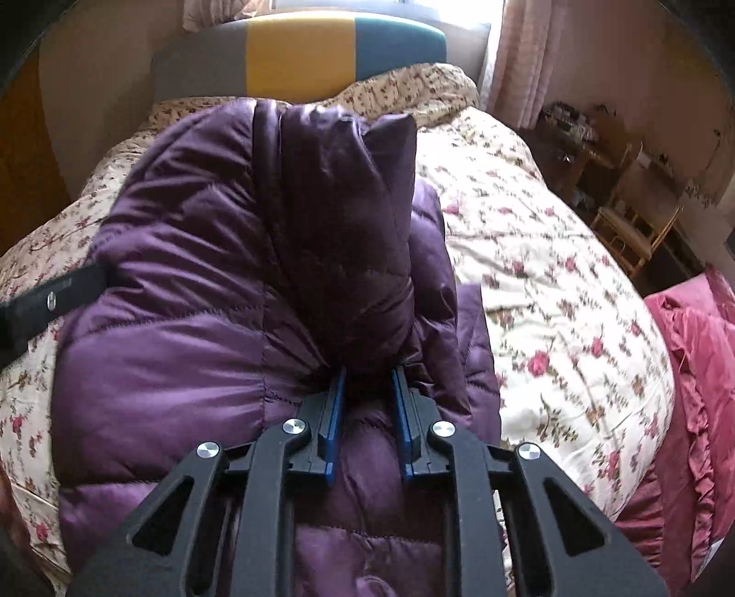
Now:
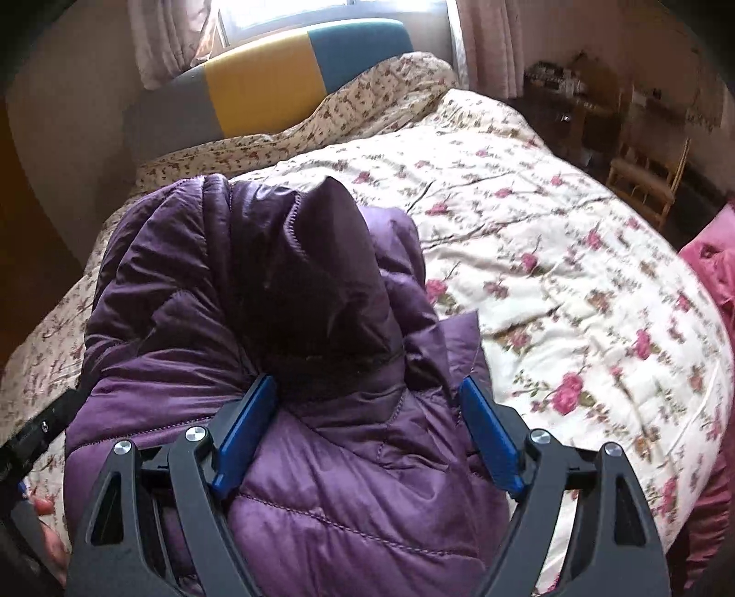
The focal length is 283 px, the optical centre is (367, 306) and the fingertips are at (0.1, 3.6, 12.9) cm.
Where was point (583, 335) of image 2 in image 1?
[552, 328]
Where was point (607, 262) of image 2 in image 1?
[577, 284]
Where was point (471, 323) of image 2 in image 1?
[474, 293]
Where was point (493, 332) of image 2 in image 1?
[487, 309]
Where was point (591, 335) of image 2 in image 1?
[558, 329]
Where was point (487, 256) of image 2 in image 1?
[486, 254]
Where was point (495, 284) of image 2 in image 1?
[490, 276]
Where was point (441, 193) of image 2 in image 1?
[455, 198]
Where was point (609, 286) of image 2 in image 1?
[576, 300]
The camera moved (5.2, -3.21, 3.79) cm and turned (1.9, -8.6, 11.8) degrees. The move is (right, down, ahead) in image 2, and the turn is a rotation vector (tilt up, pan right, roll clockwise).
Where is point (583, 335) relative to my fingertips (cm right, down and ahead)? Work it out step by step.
Same point in image 1: (552, 328)
Lens distortion: too large to triangulate
Depth: about 15.5 cm
Right of the camera: about 15.2 cm
Down from the camera: about 2.1 cm
Offset = (right, down, depth) - fingertips = (15.2, 2.1, 15.5) - (0.1, 3.6, 12.9) = (15.1, -1.5, 2.6) cm
If I closed now, would that point be between the fingertips? no
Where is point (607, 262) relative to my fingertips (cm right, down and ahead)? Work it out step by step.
Same point in image 1: (577, 284)
Lens distortion: too large to triangulate
Depth: about 19.0 cm
Right of the camera: about 22.4 cm
Down from the camera: about -4.0 cm
Offset = (right, down, depth) - fingertips = (22.4, -4.0, 19.0) - (0.1, 3.6, 12.9) = (22.3, -7.6, 6.1) cm
If I closed now, would that point be between the fingertips? no
